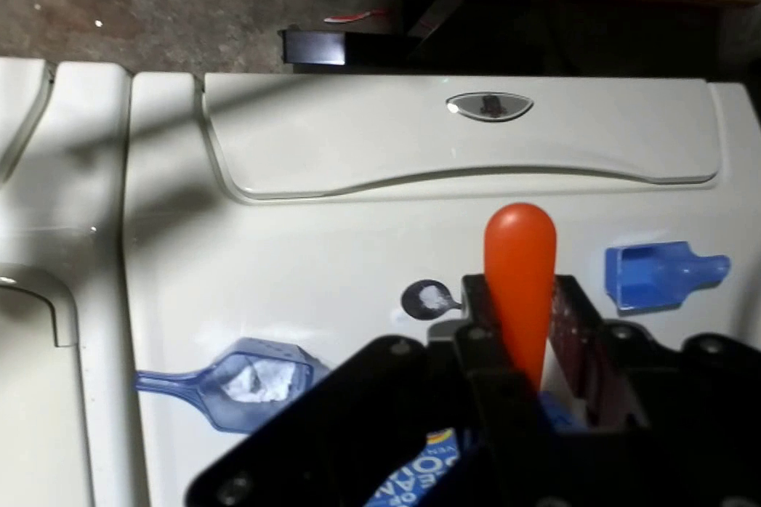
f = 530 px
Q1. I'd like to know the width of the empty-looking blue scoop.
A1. I'd put it at 0.069 m.

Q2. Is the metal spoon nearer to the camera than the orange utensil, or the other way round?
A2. The orange utensil sits closer.

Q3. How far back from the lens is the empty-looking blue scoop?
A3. 0.555 m, roughly.

